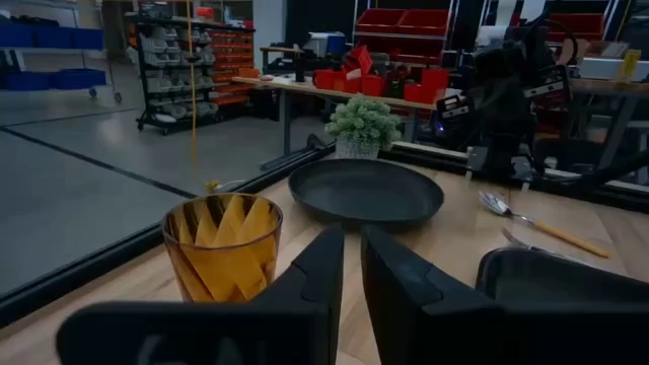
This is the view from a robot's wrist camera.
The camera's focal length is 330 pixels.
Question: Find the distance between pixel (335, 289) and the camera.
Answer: 0.070 m

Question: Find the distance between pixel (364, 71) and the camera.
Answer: 2.546 m

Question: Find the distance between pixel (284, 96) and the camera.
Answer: 3.172 m

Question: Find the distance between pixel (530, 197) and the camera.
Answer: 0.619 m

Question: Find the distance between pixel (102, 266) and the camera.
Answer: 0.360 m

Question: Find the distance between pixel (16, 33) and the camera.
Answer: 3.682 m

